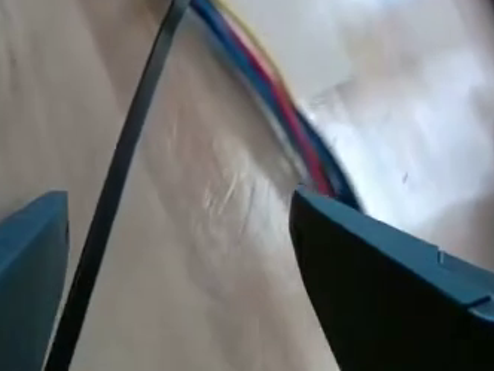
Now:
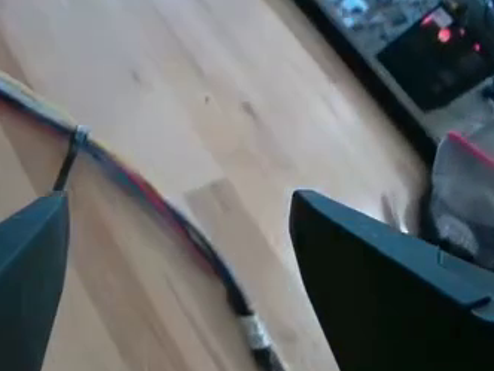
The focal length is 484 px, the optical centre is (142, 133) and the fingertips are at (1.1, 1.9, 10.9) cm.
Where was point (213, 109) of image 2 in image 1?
out of view
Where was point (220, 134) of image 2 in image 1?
[349, 10]
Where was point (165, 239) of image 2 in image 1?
[282, 157]
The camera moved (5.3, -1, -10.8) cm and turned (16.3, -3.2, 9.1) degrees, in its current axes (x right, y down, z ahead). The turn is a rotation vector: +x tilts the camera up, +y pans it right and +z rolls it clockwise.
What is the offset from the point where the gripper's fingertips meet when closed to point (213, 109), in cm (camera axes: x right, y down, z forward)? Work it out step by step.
Match in image 1: out of view, so can't triangulate
Estimated depth: about 36.0 cm
Right of the camera = (x - centre x) * depth / focal length = (213 - 142) * 36.0 / 484 = 5.3 cm
Down from the camera = (y - centre y) * depth / focal length = (109 - 133) * 36.0 / 484 = -1.8 cm
Offset = (right, down, depth) - fingertips = (5.3, -1.8, 36.0) - (1.1, 1.9, 10.9) = (4.2, -3.7, 25.1) cm
Between the fingers? no
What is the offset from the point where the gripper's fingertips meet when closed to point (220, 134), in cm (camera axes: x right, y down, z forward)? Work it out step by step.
Match in image 1: (349, 10)
Lens distortion: small
Without the rotation = (349, 10) rotated by (-16.3, 3.2, -9.1) degrees = (362, 116)
Parallax in x = 362 - 220 = 142 px
Pixels from centre = 362 - 142 = 220 px
Depth = (focal length * move right - pixels from centre * move ahead) / parallax = (484 * 5.3 - 220 * (-10.8)) / 142 = (2565.2 - (-2376)) / 142 = 4941.2 / 142 = 34.8 cm
Right of the camera = (x - centre x) * depth / focal length = (220 - 142) * 34.8 / 484 = 5.6 cm
Down from the camera = (y - centre y) * depth / focal length = (134 - 133) * 34.8 / 484 = 0.1 cm
Offset = (right, down, depth) - fingertips = (5.6, 0.1, 34.8) - (1.1, 1.9, 10.9) = (4.5, -1.8, 23.9) cm
Between the fingers? no
